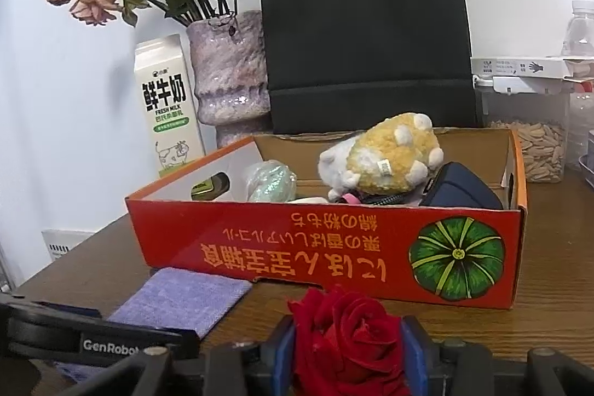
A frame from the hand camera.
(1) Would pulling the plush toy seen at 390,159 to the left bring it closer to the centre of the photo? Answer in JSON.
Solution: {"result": "yes"}
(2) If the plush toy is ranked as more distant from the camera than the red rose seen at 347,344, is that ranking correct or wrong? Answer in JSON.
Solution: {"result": "correct"}
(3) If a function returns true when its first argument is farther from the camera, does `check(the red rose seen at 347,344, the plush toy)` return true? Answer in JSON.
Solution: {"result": "no"}
